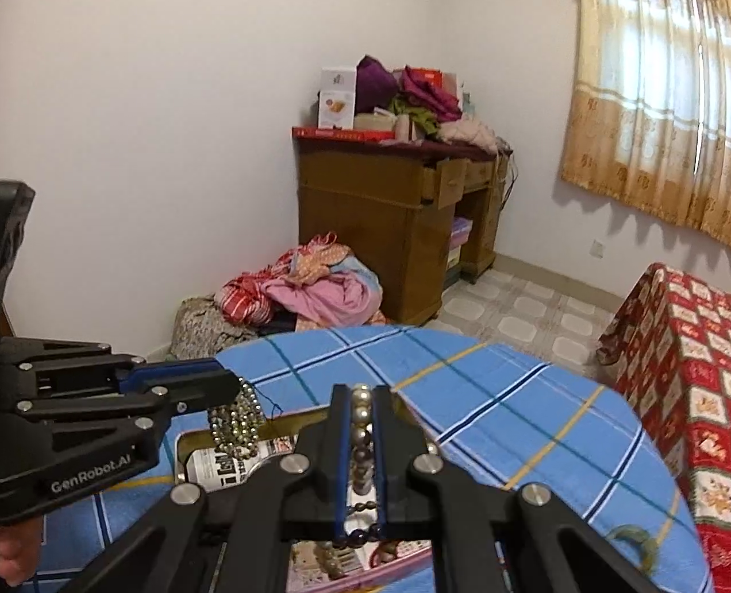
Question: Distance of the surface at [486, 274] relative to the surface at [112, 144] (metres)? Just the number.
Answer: 2.08

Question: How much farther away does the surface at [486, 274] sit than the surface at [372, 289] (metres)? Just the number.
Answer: 0.90

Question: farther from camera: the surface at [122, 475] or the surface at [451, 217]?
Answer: surface at [451, 217]

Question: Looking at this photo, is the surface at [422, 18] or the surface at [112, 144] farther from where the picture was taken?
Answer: surface at [422, 18]

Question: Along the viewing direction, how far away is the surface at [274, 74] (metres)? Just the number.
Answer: 1.11

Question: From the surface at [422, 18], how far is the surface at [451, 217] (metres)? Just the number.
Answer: 1.39

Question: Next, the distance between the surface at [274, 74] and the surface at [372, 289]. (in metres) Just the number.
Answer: 0.91

